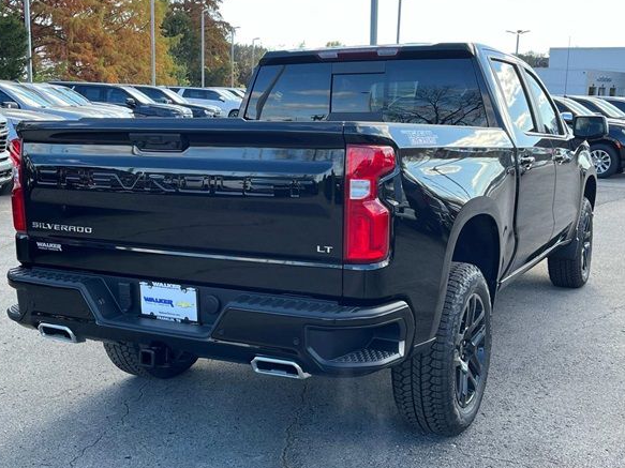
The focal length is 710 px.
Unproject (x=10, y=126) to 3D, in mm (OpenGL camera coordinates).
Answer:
(-4537, 1609, -10676)

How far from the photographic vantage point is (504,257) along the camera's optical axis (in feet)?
13.2

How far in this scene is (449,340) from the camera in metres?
3.23

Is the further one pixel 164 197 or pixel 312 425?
pixel 312 425

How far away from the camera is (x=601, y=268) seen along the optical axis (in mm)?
7238

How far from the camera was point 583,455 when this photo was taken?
3.35m

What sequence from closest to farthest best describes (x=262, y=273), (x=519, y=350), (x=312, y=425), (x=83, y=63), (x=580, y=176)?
(x=262, y=273)
(x=312, y=425)
(x=519, y=350)
(x=580, y=176)
(x=83, y=63)

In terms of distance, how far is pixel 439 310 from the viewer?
3147mm

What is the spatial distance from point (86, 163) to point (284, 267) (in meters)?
1.08

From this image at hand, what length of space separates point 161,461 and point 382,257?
1.47m

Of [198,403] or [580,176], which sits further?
[580,176]

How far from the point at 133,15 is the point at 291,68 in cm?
3963

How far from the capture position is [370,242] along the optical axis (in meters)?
2.74

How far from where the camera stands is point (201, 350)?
308 cm

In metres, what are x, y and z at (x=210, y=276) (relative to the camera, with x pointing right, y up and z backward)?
(-0.43, -0.18, -3.02)

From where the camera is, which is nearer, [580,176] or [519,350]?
[519,350]

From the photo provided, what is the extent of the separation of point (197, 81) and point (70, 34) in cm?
2812

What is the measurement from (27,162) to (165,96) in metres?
21.7

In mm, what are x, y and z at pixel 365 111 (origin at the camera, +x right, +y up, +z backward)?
(325, 757, -4415)

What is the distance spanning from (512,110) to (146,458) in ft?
9.67

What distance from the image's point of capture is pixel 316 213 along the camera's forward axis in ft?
9.07

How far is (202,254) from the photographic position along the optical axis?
3.02 meters

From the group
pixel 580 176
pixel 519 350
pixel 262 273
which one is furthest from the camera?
pixel 580 176
